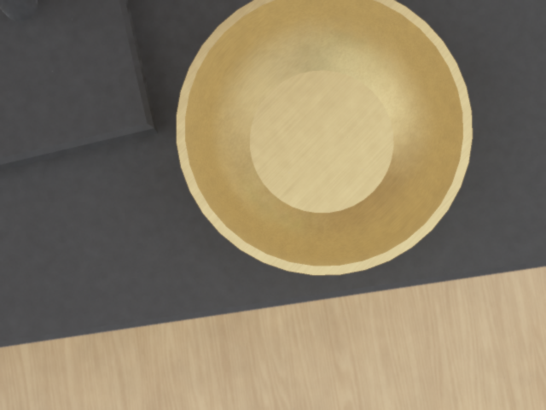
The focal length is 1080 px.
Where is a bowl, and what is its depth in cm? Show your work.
Location: (324, 131)
Edges: (177, 137), (472, 137)
Apparent span = 472 - 177 = 295 px
Real span ≈ 10.1 cm
Distance from the camera = focal length · real span / apparent span = 1080 · 10.1 / 295 = 37.0 cm
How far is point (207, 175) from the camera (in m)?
0.380
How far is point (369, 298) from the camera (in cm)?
108.0
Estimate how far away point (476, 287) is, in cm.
107.9
